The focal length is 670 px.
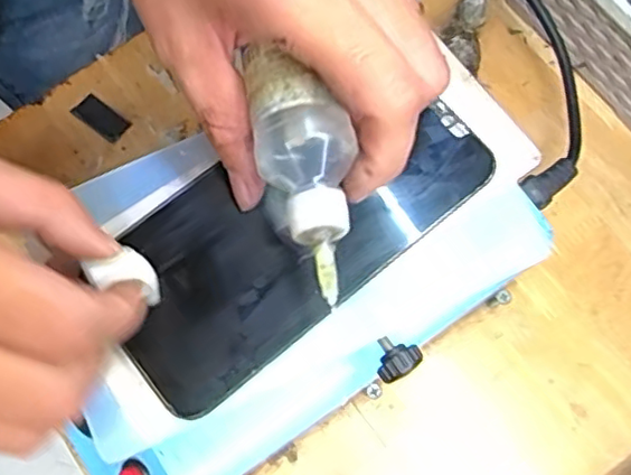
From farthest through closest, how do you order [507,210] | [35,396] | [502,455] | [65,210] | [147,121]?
[147,121] > [502,455] > [507,210] > [65,210] > [35,396]

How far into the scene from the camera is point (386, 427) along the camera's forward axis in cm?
36.8

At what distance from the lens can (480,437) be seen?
0.365 metres

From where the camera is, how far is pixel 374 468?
360 mm

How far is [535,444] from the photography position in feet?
1.182

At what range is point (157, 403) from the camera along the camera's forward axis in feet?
0.793

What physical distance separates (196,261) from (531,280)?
218mm

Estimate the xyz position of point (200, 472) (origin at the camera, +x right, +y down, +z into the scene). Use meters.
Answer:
(-0.049, 0.100, 0.283)

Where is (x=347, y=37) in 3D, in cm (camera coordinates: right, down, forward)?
(1.0, -6.0, 19.9)

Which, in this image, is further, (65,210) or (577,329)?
(577,329)

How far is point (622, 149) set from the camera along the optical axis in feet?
1.349

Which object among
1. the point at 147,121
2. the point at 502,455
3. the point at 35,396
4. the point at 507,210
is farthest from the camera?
the point at 147,121

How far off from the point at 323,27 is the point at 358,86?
20mm

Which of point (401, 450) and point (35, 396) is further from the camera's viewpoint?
point (401, 450)

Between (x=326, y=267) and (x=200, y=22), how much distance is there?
0.298ft

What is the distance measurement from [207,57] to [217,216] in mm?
61

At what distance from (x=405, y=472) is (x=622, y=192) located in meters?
0.209

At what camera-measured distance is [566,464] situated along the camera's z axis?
35.5 centimetres

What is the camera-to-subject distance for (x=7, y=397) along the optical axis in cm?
19.3

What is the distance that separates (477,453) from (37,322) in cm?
25.9

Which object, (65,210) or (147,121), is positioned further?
(147,121)

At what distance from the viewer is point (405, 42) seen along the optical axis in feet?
0.695

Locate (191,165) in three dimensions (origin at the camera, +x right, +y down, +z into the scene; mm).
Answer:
(-50, -29, 269)
